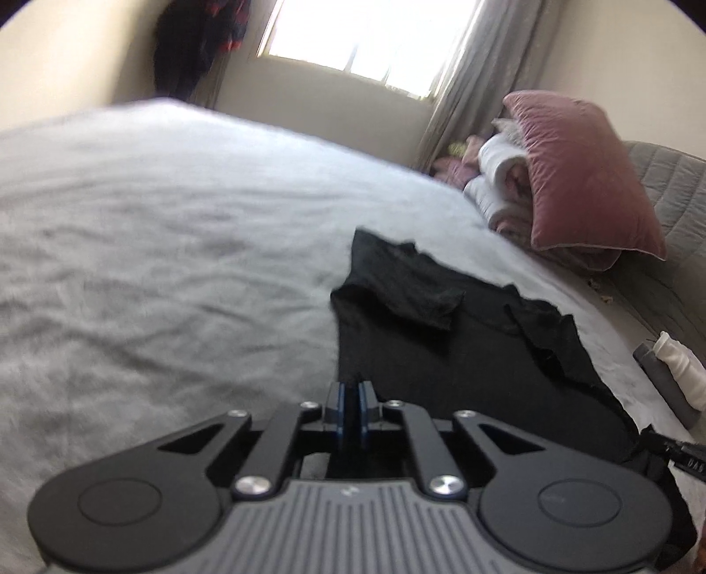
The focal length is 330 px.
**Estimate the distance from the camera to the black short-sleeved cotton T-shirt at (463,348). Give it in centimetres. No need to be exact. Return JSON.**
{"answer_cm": 28}

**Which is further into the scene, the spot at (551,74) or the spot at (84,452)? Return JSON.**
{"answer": "spot at (551,74)"}

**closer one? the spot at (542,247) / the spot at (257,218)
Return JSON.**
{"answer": "spot at (257,218)"}

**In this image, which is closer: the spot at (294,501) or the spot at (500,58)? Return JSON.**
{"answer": "spot at (294,501)"}

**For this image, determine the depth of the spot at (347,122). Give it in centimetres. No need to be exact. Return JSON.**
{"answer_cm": 209}

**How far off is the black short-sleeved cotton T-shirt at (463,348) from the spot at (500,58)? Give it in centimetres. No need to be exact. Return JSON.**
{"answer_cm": 246}

